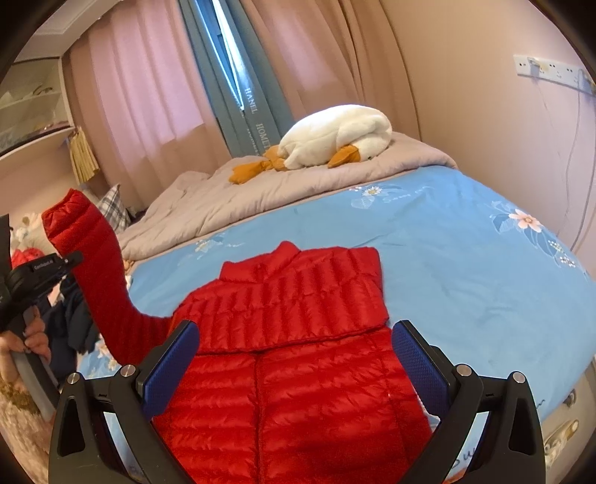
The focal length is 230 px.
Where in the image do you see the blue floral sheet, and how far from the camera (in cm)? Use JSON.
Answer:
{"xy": [466, 261], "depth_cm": 34.7}

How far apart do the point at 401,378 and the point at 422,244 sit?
291 millimetres

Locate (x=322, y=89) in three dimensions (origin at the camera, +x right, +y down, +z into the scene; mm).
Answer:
(154, -1029, 1142)

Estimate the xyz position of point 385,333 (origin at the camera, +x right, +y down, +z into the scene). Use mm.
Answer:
(120, 106, 285)

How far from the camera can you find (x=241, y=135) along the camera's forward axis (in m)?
1.283

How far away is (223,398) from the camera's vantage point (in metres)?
0.268

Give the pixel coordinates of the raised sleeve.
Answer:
(96, 276)

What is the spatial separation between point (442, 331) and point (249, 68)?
1505mm

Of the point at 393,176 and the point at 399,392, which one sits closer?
the point at 399,392

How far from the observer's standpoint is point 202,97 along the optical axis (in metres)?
1.087

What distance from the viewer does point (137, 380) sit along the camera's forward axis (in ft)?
0.191

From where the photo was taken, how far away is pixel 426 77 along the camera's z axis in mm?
913

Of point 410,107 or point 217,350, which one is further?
point 410,107

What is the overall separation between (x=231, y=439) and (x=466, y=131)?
1477 mm

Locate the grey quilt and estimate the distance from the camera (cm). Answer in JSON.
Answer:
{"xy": [224, 201], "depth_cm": 85.7}

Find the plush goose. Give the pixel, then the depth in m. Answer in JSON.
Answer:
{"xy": [335, 137], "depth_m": 0.767}

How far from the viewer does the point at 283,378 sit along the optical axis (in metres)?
0.276

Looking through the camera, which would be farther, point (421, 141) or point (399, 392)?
point (421, 141)

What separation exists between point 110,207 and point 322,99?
4.809 ft

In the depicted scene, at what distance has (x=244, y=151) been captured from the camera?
53.34 inches

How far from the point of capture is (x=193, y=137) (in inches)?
49.63
